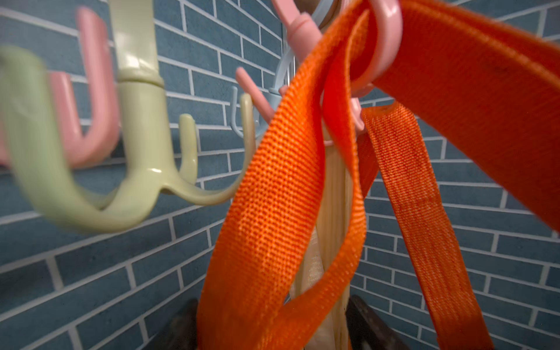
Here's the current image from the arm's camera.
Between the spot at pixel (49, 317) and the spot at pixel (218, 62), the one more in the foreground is the spot at pixel (49, 317).
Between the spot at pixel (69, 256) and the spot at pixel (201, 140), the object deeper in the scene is the spot at pixel (201, 140).
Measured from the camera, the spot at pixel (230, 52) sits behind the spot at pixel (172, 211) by 63mm.
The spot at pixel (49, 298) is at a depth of 204mm.
